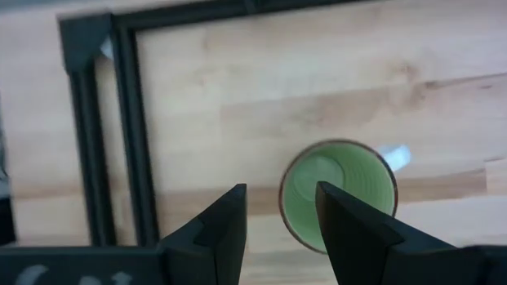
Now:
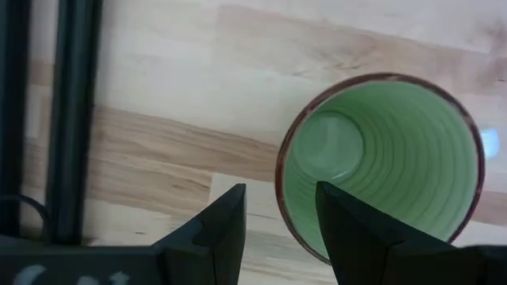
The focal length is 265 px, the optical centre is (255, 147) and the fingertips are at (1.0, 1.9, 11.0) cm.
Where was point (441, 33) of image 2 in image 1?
[369, 80]
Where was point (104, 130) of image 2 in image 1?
[165, 209]
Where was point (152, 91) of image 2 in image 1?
[190, 173]
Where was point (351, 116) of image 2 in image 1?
[327, 153]
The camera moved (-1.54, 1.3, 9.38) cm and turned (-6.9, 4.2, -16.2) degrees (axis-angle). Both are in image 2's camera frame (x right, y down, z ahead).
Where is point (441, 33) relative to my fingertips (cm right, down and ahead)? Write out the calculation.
In image 1: (369, 80)
Lens distortion: small
With the camera's turn undone = (369, 80) rotated by (6.9, -4.2, 16.2) degrees = (368, 80)
Parallax in x = 368 - 441 = -73 px
Pixels from centre = 368 - 255 = 113 px
Depth = (focal length · move right - pixels from centre · move ahead) / parallax = (265 · (-1.54) - 113 · 9.38) / (-73) = (-408.1 - 1059.94) / (-73) = -1468.04 / (-73) = 20.1 cm
Right of the camera ≈ 14.3 cm
Down from the camera ≈ -8.8 cm
From the fingertips = (right, down, depth) - fingertips = (14.3, -8.8, 20.1) - (1.0, 1.9, 11.0) = (13.3, -10.7, 9.1) cm
Between the fingers? no
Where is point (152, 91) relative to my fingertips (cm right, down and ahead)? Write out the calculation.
In image 1: (190, 173)
Lens distortion: small
With the camera's turn undone = (190, 173) rotated by (6.9, -4.2, 16.2) degrees = (169, 119)
Parallax in y = 119 - 91 = 28 px
Pixels from centre = 119 - 147 = -28 px
Depth = (focal length · move down - pixels from centre · move ahead) / parallax = (265 · 1.3 - (-28) · 9.38) / 28 = (344.5 - (-262.64)) / 28 = 607.14 / 28 = 21.7 cm
Right of the camera = (x - centre x) · depth / focal length = (152 - 255) · 21.7 / 265 = -8.4 cm
Down from the camera = (y - centre y) · depth / focal length = (91 - 147) · 21.7 / 265 = -4.6 cm
From the fingertips = (right, down, depth) - fingertips = (-8.4, -4.6, 21.7) - (1.0, 1.9, 11.0) = (-9.4, -6.5, 10.7) cm
Between the fingers? no
